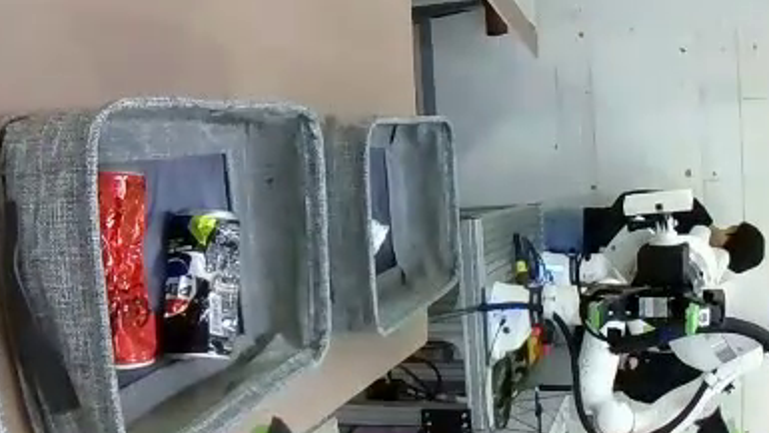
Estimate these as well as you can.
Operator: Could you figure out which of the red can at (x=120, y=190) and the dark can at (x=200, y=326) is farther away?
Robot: Looks like the dark can.
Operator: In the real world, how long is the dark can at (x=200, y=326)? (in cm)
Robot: I'd say 10.6 cm.
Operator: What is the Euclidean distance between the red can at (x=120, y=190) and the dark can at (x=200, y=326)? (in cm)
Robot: Roughly 12.8 cm.
